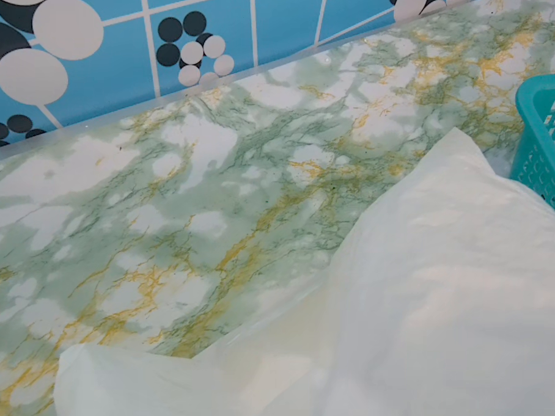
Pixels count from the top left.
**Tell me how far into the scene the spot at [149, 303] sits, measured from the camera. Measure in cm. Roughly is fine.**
34 cm

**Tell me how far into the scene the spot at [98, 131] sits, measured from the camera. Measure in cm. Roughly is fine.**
43 cm

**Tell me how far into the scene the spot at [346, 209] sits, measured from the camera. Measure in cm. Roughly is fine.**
39 cm

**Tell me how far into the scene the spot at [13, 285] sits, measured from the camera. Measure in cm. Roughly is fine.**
34 cm

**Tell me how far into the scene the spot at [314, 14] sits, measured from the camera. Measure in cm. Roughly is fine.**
50 cm

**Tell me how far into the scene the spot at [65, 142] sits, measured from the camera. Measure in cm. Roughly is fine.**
42 cm

